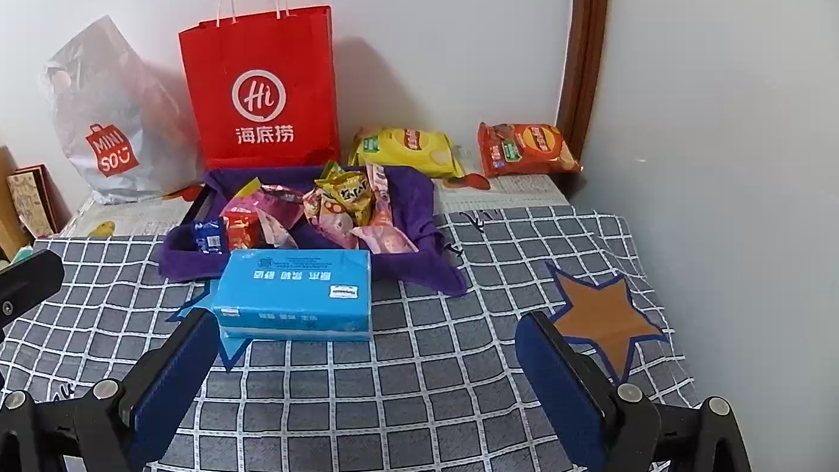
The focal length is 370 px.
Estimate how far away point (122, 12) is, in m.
0.513
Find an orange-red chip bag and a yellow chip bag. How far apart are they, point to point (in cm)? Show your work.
Orange-red chip bag: pixel (528, 149), depth ≈ 61.7 cm
Yellow chip bag: pixel (409, 149), depth ≈ 60.7 cm
Offset in the image plane ≈ 22.2 cm
Depth offset = 61.7 - 60.7 = 1.0 cm
Total distance = √(offset in the image plane² + depth offset²) = √(22.2² + 1.0²) = 22.2 cm
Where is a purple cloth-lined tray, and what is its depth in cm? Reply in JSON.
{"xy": [414, 196], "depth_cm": 51.6}
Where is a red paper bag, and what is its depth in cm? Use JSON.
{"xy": [258, 89], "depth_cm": 51.2}
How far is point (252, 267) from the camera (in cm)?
36.3
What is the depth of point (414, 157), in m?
0.598
